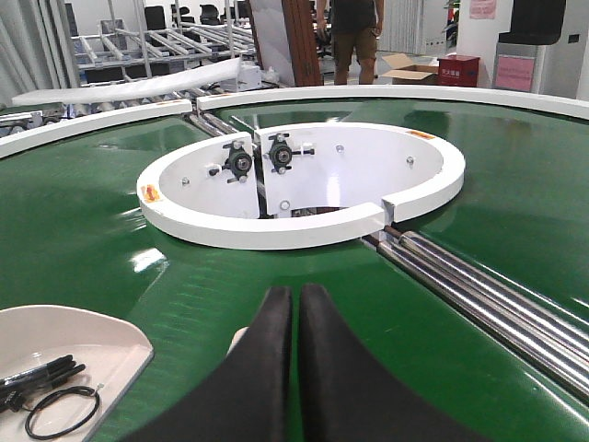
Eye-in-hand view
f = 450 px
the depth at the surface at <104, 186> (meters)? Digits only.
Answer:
0.959
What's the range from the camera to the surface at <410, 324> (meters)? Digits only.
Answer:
0.509
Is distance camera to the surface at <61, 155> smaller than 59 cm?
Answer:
no
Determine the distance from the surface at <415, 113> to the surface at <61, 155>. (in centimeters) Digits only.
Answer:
100.6
